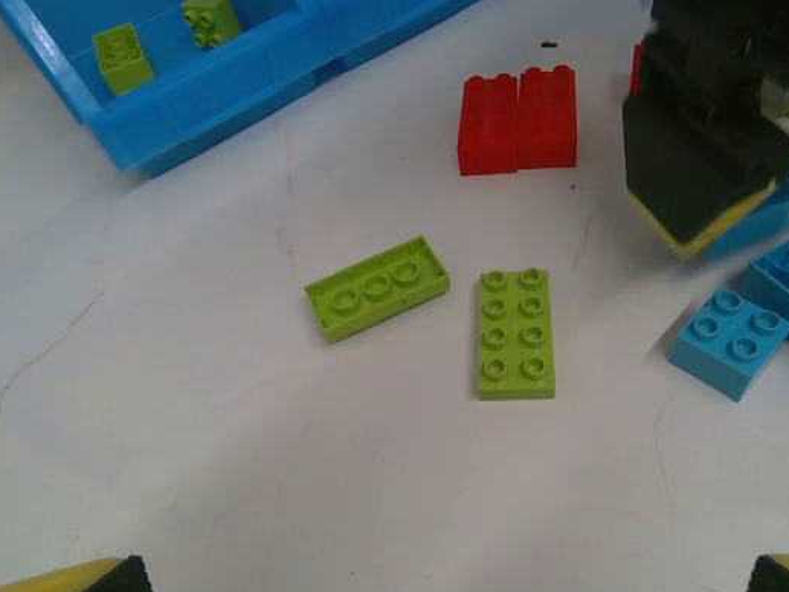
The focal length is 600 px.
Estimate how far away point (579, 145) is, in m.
0.334
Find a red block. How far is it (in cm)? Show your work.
Position in the image: (547, 98)
Edge pixels: (519, 117), (576, 117)
Span in the image = 576 − 519 = 57 px
True span ≈ 3.0 cm
Depth = focal length × true span ÷ span in the image = 600 × 3.0 ÷ 57 = 31.6 cm
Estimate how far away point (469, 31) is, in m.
0.419
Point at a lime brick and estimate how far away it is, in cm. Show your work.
Position in the image: (122, 63)
Edge pixels: (100, 68), (142, 50)
Span in the image = √((142 − 100)² + (68 − 50)²) = 46 px
True span ≈ 3.2 cm
Depth = focal length × true span ÷ span in the image = 600 × 3.2 ÷ 46 = 41.7 cm
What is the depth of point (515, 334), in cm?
25.8
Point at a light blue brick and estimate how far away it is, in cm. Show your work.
Position in the image: (730, 341)
Edge pixels: (704, 382), (751, 304)
Span in the image = √((751 − 704)² + (382 − 304)²) = 91 px
True span ≈ 3.6 cm
Depth = focal length × true span ÷ span in the image = 600 × 3.6 ÷ 91 = 23.7 cm
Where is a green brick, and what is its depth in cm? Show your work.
Position in the image: (405, 276)
Edge pixels: (317, 315), (439, 262)
Span in the image = √((439 − 317)² + (315 − 262)²) = 133 px
True span ≈ 6.3 cm
Depth = focal length × true span ÷ span in the image = 600 × 6.3 ÷ 133 = 28.4 cm
